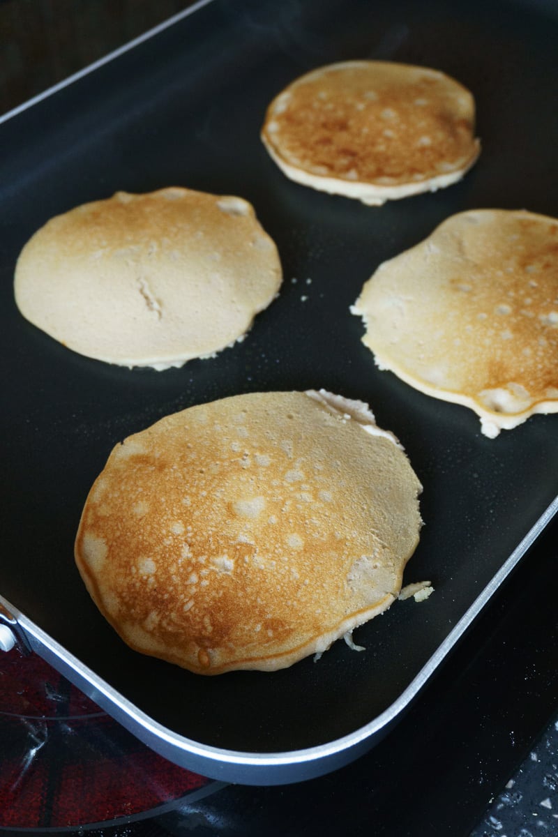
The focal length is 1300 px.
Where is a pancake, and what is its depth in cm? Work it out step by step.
Location: (248, 529)
Endpoints: (83, 577), (416, 481)
Apparent size = √((416 − 83)² + (577 − 481)²) = 347 px
True size ≈ 11.0 cm
Distance = focal length × true size ÷ apparent size = 1300 × 11.0 ÷ 347 = 41.2 cm
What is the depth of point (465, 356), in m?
0.46
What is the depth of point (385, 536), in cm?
41.4
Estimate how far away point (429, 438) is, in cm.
45.3
